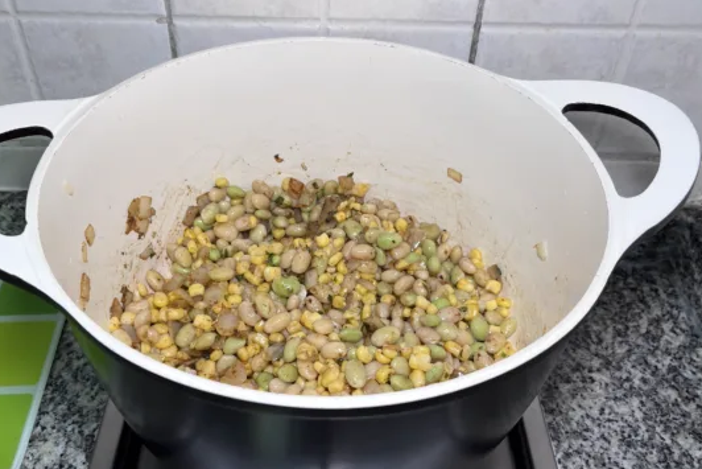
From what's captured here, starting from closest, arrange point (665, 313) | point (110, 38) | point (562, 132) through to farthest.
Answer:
point (562, 132)
point (110, 38)
point (665, 313)

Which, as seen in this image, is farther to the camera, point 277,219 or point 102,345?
point 277,219

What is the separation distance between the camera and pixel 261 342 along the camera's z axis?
26.1 inches

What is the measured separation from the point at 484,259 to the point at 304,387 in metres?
0.24

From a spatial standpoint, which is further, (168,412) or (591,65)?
(591,65)

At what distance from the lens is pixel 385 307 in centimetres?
71

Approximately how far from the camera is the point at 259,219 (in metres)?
0.77

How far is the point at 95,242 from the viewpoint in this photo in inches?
24.6

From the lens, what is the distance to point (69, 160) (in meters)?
0.55

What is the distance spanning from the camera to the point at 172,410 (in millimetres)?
431

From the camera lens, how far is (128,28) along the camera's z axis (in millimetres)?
689

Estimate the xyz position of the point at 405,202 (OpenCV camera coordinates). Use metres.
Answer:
(0.06, -0.03, 0.78)

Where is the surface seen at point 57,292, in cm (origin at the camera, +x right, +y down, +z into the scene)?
(-18, 4, 44)

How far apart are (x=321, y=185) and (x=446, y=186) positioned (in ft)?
0.44

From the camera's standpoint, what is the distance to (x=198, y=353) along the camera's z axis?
0.66 m

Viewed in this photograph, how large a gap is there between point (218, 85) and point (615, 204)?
0.36 m

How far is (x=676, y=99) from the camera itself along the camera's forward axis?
766 mm

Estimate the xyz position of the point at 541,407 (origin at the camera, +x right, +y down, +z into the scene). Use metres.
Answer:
(0.18, 0.17, 0.69)

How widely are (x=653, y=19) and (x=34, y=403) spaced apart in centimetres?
72

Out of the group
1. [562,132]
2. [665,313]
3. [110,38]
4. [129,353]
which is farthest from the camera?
[665,313]

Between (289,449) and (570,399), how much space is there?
41 centimetres

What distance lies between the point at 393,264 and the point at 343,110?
165mm
